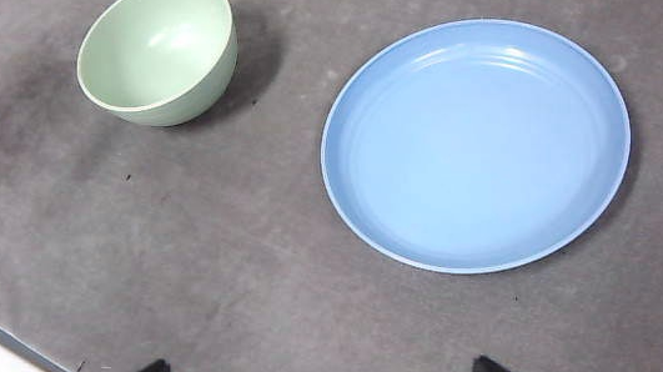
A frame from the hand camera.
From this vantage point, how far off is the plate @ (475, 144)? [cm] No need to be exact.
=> approximately 40 cm
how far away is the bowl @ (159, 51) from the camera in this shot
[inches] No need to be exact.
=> approximately 20 in
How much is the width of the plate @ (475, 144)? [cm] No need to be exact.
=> approximately 20 cm
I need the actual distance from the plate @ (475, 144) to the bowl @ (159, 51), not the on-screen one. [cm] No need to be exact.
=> approximately 30 cm
